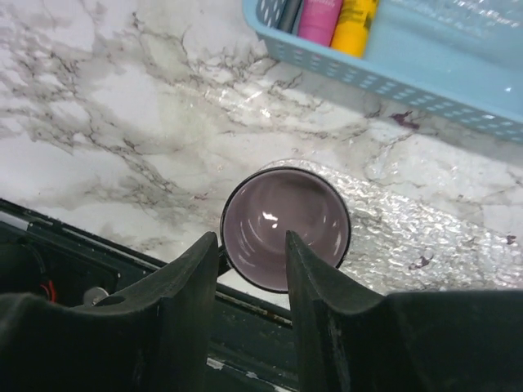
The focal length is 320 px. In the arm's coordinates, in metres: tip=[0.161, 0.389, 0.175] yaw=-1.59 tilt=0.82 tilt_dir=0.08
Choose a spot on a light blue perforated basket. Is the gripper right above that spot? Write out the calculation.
Light blue perforated basket: pixel (422, 63)
Spot straight below the gripper: (275, 211)
Offset right in the image ≈ 0.131 m
Offset up in the image ≈ 0.131 m
Image right, in the arm's axes = (cos(yaw), sin(yaw)) = (cos(-1.59), sin(-1.59)) = (-0.019, -1.000)
Image up, in the arm's axes = (-sin(yaw), cos(yaw)) = (1.000, -0.019)
Move = offset right * image right + offset up * image up = 0.131 * (-0.019, -1.000) + 0.131 * (1.000, -0.019) = (0.129, -0.133) m
Target = tip + move = (0.161, 0.389) + (0.129, -0.133) = (0.290, 0.256) m
Distance to move = sqrt(0.129^2 + (-0.133)^2) = 0.185 m
Lined up (within 0.02 m)? 0.185 >= 0.02, so no
